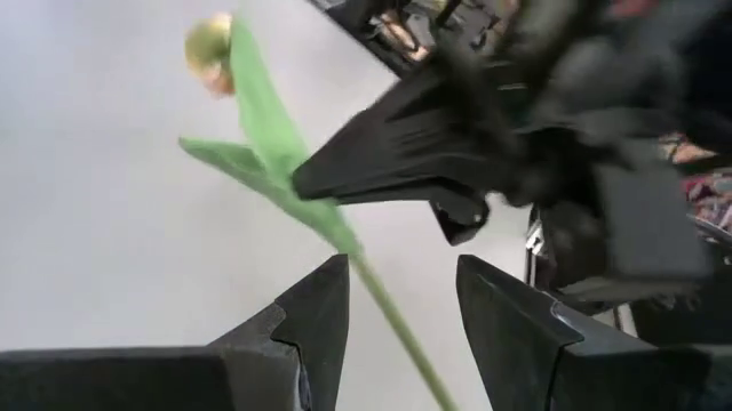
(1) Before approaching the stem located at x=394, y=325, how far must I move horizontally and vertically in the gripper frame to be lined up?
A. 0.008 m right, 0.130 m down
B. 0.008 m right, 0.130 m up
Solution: A
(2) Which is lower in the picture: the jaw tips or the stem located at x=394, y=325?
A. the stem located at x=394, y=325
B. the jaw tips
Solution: A
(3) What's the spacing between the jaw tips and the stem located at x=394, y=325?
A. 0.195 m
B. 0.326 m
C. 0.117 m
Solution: A
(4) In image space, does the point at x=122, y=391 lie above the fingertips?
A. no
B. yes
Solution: A
